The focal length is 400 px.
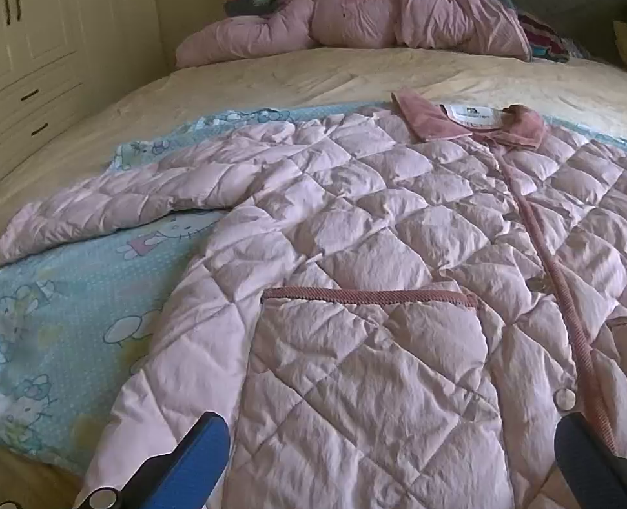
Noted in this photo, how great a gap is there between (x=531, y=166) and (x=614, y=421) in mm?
354

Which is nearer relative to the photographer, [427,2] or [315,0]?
[427,2]

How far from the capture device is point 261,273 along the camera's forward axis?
0.286 meters

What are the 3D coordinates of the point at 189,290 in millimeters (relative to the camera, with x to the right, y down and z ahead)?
(-91, 24, 280)

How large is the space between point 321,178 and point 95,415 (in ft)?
1.017

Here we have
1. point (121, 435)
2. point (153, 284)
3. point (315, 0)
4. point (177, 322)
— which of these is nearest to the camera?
point (121, 435)

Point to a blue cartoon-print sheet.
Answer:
(34, 311)

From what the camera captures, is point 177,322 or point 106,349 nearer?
point 177,322

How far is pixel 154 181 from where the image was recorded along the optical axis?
1.530ft

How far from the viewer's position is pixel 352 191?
1.281ft

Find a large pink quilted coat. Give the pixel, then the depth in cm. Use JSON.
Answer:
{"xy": [403, 284], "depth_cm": 26.2}

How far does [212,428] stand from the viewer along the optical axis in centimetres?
10.1

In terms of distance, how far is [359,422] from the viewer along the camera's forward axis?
187mm

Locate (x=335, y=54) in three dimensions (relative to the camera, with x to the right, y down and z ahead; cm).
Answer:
(4.6, -68.7, 124.4)

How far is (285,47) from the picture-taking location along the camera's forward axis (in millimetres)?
1378

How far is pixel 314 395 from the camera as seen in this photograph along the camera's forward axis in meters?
0.205

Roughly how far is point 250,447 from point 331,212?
212 mm

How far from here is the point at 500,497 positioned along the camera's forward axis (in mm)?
149

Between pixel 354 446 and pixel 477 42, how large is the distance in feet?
4.605
